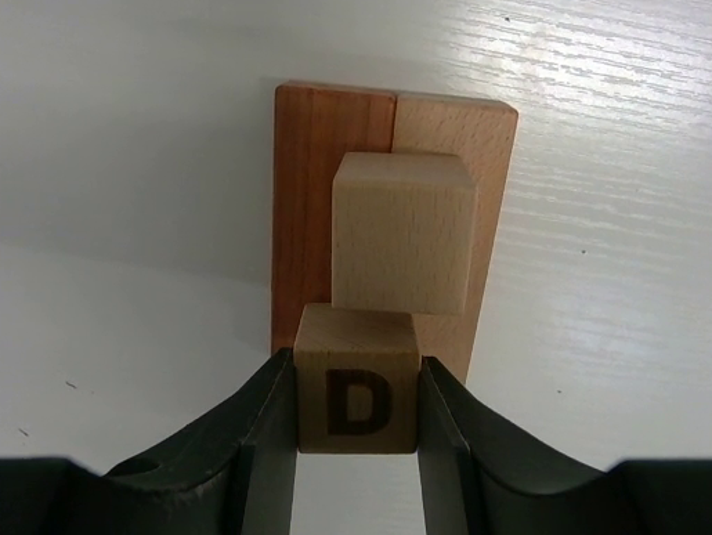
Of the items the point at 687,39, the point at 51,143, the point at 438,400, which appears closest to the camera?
the point at 438,400

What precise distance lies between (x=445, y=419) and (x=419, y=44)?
0.095m

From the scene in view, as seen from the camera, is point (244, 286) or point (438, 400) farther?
point (244, 286)

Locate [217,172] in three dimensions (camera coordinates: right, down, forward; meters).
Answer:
(-0.040, -0.027, 0.157)

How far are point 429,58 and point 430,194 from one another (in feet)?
0.162

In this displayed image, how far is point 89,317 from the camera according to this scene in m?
0.180

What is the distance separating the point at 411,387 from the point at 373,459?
0.079m

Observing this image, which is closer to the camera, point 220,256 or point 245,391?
point 245,391

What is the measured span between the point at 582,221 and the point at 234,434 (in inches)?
4.54

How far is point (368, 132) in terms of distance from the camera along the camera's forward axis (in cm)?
13.7

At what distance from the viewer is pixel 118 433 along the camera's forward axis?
0.198 m

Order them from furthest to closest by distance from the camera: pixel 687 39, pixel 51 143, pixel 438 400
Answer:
pixel 51 143, pixel 687 39, pixel 438 400

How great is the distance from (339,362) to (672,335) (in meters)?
0.110

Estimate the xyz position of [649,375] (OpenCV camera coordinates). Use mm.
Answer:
(95, 35, 173)

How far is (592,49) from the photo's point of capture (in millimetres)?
137

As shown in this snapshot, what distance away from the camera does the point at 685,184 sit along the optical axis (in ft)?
0.487

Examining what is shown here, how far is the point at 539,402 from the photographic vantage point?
180 mm

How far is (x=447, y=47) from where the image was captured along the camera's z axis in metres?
0.140

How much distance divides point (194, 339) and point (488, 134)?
0.112 metres

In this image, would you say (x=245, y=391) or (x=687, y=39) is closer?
(x=245, y=391)

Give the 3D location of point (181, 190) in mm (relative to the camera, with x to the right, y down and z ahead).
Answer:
(-51, -22, 160)

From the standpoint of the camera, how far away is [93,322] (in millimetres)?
180

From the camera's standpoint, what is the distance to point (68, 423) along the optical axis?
19.8cm
